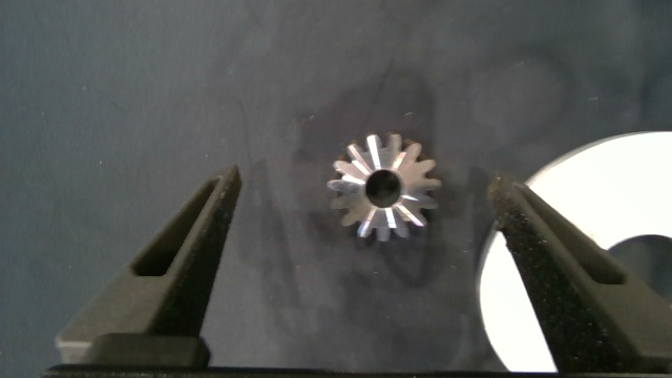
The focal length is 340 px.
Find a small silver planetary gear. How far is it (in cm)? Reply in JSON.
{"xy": [383, 185], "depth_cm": 14.7}
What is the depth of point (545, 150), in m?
0.15
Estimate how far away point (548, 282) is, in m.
0.09
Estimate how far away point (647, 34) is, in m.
0.14
